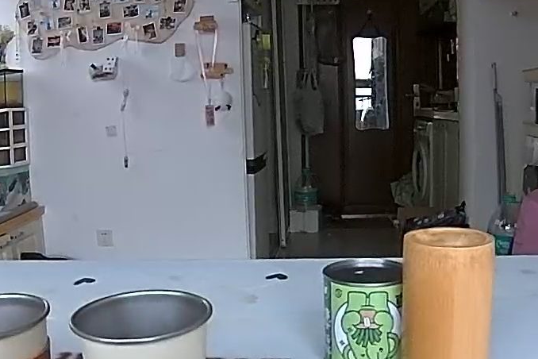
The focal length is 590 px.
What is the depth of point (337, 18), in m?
4.391
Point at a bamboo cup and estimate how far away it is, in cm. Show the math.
Location: (450, 266)
Endpoints: (403, 314), (491, 316)
Size in pixels = √((491 − 403)² + (316 − 314)²) = 88 px
Real size ≈ 6.4 cm
Depth = focal length × real size ÷ size in pixels = 590 × 6.4 ÷ 88 = 42.9 cm
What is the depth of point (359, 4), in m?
4.350
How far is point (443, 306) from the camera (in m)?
0.404
